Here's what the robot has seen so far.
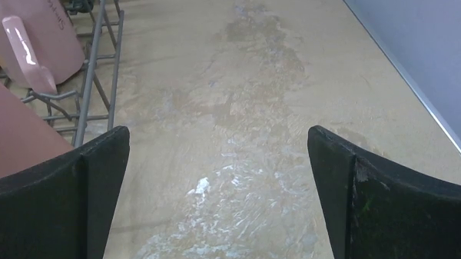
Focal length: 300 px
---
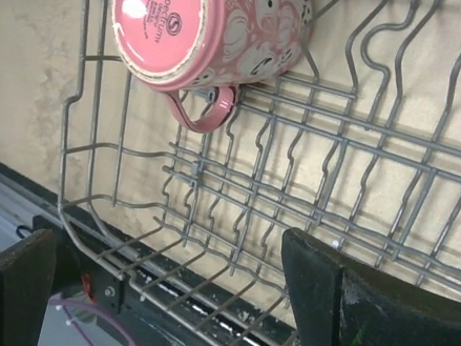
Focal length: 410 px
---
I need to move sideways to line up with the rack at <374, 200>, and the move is 5.9 inches to the right.
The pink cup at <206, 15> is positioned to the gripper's right.
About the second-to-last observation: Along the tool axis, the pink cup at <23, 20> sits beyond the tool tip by 5.5 inches.
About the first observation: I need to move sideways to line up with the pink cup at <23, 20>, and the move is 6.8 inches to the left.
